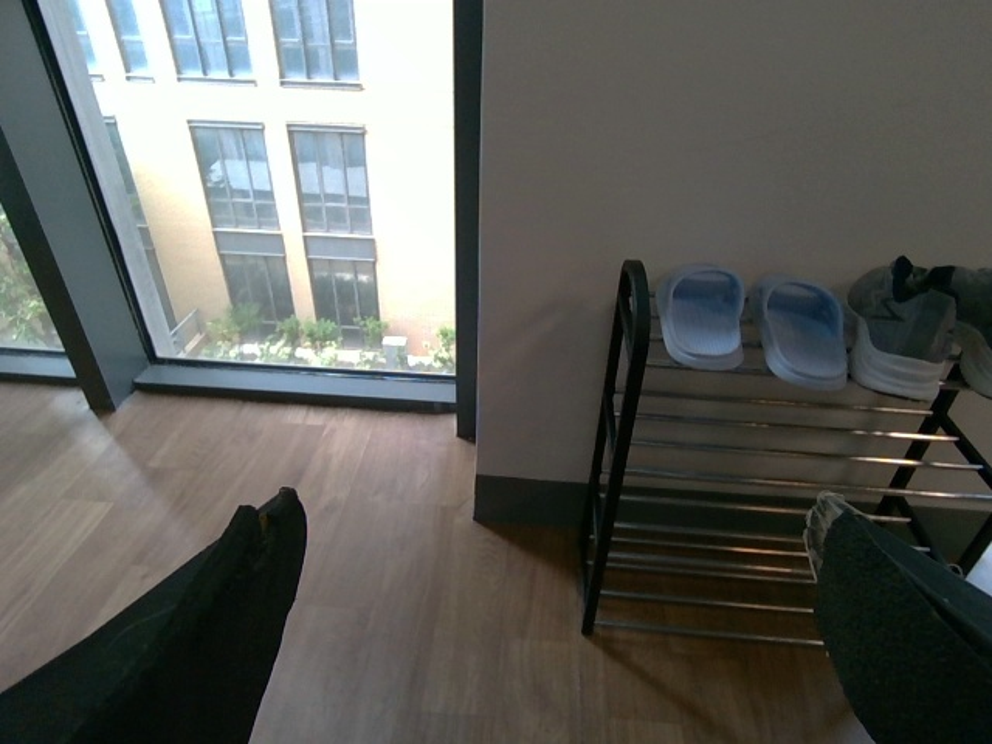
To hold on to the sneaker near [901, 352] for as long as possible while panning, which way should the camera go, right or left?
right
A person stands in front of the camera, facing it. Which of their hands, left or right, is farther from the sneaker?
right
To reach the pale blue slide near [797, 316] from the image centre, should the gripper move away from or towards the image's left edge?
away from
